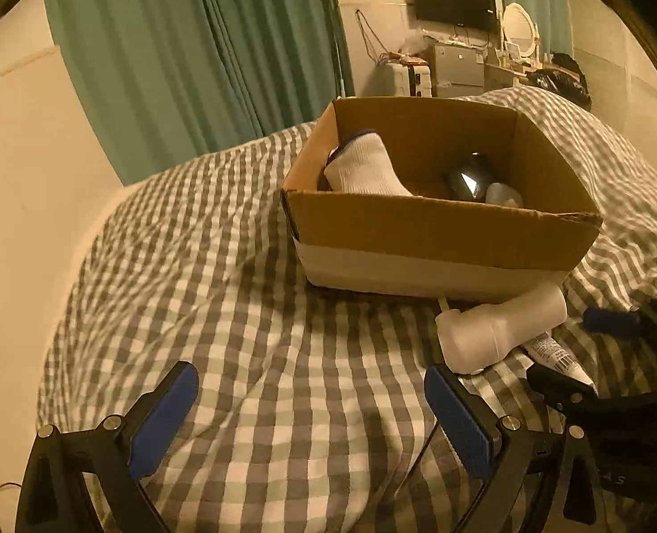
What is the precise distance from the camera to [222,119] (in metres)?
1.520

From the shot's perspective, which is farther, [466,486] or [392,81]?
[392,81]

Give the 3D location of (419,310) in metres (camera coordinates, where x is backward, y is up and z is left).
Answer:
(-0.211, -0.035, -0.074)

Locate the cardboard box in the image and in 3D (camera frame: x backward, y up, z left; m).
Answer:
[433,235], at (-0.151, 0.018, -0.061)

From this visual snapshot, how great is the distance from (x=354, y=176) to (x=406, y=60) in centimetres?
184.0

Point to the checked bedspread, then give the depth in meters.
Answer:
(277, 360), 0.163 meters

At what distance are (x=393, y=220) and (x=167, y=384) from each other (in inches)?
5.32

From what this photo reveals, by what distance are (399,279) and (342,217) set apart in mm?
63

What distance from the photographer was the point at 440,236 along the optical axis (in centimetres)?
15.0

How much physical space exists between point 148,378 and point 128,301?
0.397ft

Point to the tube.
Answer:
[554,354]

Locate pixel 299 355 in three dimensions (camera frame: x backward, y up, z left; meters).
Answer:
(-0.173, -0.058, 0.019)

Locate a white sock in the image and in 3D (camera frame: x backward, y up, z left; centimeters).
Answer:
(364, 166), at (-19.9, 7.6, -2.8)

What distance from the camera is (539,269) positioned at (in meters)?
0.148

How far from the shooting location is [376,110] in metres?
0.265

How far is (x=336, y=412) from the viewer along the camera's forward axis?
0.136 metres

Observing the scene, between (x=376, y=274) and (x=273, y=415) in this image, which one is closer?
(x=273, y=415)

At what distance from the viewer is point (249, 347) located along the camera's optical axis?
165 millimetres

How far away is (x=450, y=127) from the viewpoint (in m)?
0.259

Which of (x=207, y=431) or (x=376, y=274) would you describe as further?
(x=376, y=274)

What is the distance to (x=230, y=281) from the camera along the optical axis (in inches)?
8.22
